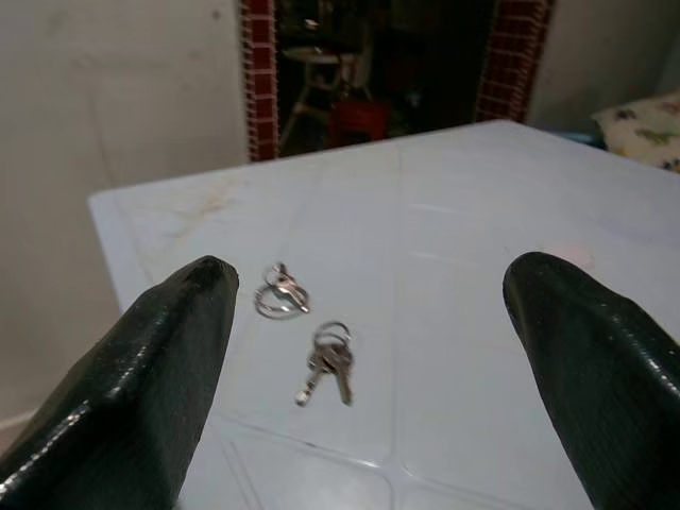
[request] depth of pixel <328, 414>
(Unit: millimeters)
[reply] 246 millimeters
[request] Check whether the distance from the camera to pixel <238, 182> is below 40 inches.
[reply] yes
